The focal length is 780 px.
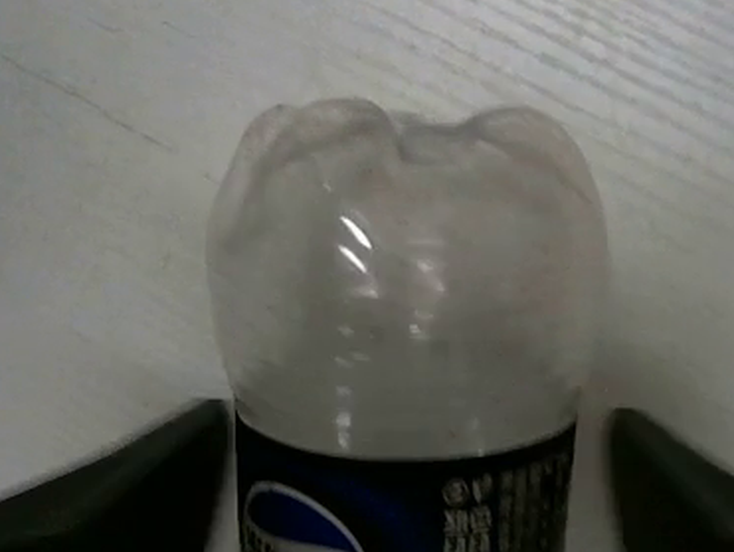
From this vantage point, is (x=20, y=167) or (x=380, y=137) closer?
(x=380, y=137)

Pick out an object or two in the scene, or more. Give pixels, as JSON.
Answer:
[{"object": "clear plastic bottle", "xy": [406, 279]}]

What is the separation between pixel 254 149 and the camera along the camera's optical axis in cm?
15.7

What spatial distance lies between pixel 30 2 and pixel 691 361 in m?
0.151

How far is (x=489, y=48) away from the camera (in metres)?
0.150

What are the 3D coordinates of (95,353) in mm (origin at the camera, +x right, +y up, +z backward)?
(-58, -17, -174)

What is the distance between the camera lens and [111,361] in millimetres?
173

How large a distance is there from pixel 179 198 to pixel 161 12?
0.036 m

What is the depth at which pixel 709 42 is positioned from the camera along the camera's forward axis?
0.463 feet

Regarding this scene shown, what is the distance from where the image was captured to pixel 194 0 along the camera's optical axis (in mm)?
161

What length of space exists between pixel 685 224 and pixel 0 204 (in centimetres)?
14.2

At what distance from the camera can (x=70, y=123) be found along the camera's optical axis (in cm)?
16.9

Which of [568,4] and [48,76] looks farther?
[48,76]

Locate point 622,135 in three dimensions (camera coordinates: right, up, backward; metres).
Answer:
(0.049, 0.027, -0.146)

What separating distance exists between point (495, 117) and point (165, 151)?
0.221 ft

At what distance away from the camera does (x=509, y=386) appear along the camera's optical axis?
0.350 feet

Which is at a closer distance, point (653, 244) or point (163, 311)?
point (653, 244)

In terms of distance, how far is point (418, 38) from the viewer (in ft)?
0.499
